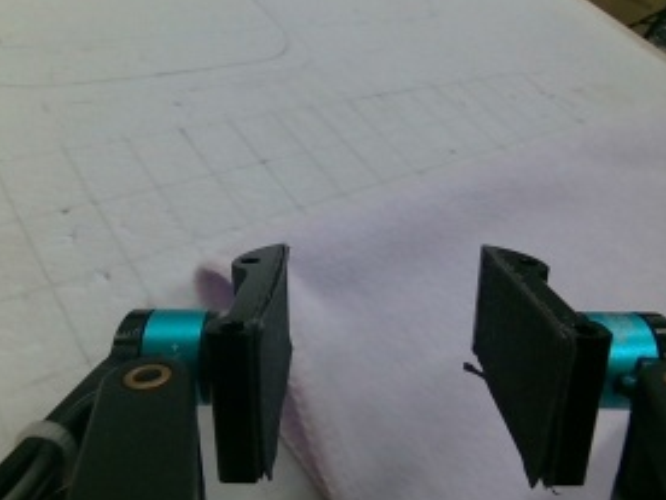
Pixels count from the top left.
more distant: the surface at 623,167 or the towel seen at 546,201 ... the surface at 623,167
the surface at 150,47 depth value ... 21.3 centimetres
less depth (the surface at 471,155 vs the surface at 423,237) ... the surface at 423,237
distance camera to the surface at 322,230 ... 17.2 centimetres
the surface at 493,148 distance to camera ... 24.4 centimetres
